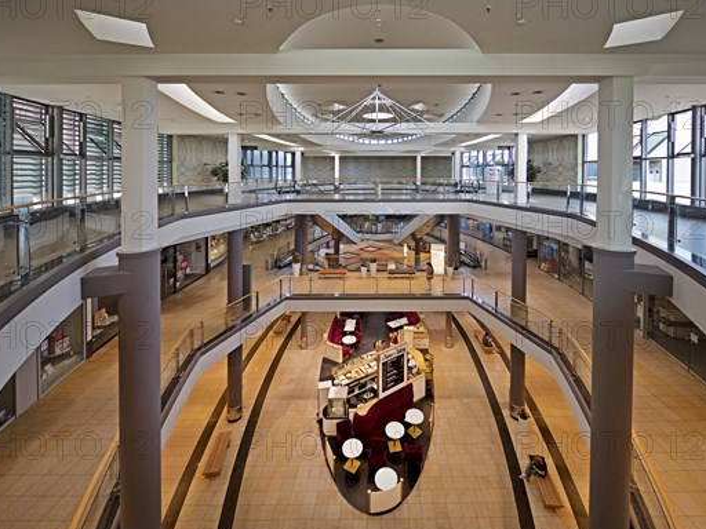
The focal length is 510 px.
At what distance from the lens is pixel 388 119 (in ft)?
52.2

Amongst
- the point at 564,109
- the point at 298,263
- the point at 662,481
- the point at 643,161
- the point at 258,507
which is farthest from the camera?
the point at 298,263

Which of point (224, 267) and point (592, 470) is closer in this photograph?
point (592, 470)

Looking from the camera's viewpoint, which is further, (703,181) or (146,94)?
(703,181)

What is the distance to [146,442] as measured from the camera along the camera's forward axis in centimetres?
631

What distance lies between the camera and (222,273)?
21900 millimetres

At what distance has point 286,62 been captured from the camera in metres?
5.80

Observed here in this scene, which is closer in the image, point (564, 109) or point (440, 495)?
point (440, 495)

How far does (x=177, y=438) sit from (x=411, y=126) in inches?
416

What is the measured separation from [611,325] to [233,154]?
11104 millimetres

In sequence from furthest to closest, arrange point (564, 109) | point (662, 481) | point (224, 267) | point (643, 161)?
point (224, 267)
point (643, 161)
point (564, 109)
point (662, 481)

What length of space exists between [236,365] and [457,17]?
9.44 meters

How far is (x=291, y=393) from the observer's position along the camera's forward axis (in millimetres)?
13505

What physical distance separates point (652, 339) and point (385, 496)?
8907mm

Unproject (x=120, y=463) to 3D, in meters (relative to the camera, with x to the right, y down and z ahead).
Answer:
(-2.79, 2.39, 6.31)

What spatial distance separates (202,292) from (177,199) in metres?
9.98

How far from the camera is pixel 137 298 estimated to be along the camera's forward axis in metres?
6.06

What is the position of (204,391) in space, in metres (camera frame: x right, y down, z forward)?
(-3.69, 3.18, 13.00)

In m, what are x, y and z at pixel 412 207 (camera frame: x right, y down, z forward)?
(1.79, -1.71, 15.25)

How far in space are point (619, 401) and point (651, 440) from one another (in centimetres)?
337

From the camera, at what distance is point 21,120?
411 inches

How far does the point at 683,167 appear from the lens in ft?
38.7

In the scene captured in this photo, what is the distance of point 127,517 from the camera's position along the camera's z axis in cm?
634
